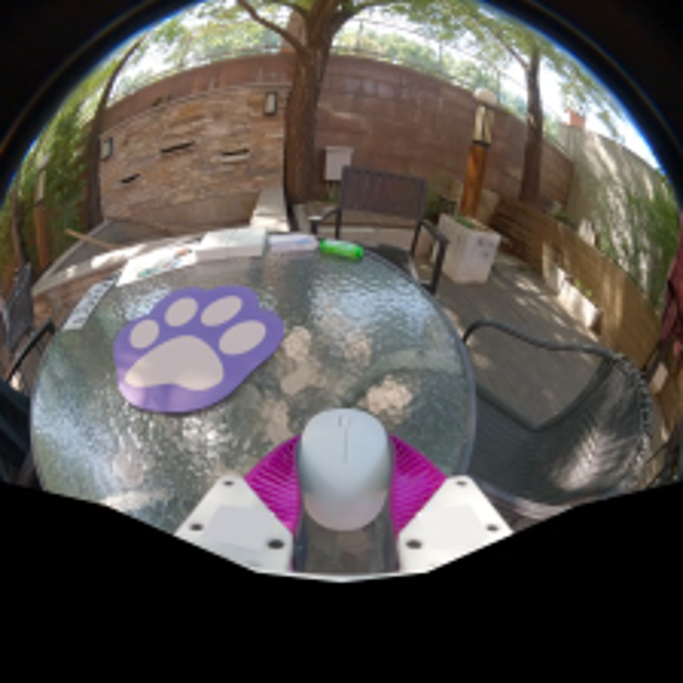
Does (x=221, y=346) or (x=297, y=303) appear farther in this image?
(x=297, y=303)

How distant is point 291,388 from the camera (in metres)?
0.295

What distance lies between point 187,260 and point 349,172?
3.762 ft

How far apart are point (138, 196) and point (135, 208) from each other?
0.171 metres

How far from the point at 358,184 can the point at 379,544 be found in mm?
1558

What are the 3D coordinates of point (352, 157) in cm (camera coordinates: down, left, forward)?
(-235.0, -13.2, 282.5)

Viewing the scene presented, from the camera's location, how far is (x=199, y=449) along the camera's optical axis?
0.221 m

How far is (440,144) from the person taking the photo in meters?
2.826

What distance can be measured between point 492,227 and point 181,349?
4.637m

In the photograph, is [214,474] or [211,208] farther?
[211,208]

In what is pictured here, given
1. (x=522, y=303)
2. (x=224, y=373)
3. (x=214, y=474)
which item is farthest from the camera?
(x=522, y=303)

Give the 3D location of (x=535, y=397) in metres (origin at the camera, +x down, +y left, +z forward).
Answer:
(0.346, -1.167, 1.267)

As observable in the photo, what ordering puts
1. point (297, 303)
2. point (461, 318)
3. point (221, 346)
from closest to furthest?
point (221, 346)
point (297, 303)
point (461, 318)

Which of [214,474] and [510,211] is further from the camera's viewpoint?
[510,211]

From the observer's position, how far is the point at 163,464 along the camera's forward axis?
198mm

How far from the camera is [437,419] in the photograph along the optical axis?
11.03 inches

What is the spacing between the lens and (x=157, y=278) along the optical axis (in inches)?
17.79

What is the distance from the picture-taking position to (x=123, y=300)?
1.284 ft

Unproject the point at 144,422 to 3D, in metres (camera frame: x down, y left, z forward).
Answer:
(0.092, 0.223, 0.228)

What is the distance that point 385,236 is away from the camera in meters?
2.395

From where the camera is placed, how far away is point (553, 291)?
2574mm

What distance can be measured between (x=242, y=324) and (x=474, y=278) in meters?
2.397

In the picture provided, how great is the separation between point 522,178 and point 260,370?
4694mm
